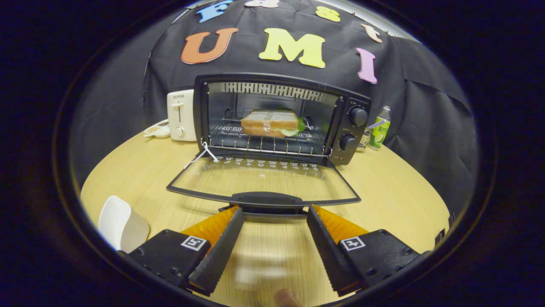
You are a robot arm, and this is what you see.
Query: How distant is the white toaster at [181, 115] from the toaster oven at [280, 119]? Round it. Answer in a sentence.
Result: The distance separating the toaster oven at [280, 119] and the white toaster at [181, 115] is roughly 10 in.
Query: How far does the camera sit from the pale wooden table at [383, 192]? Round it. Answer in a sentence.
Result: The estimated depth of the pale wooden table at [383, 192] from the camera is 9 in.
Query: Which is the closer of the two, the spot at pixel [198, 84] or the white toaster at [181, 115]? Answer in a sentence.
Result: For the spot at pixel [198, 84] versus the white toaster at [181, 115], closer to the camera is the spot at pixel [198, 84].
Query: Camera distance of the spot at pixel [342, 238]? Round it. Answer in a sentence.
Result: The spot at pixel [342, 238] is at a depth of 3 in.
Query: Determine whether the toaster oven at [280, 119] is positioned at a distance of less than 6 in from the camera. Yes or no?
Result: No
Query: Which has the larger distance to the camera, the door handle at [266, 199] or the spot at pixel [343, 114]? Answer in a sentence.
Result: Comparing the door handle at [266, 199] with the spot at pixel [343, 114], the object at greater depth is the spot at pixel [343, 114].
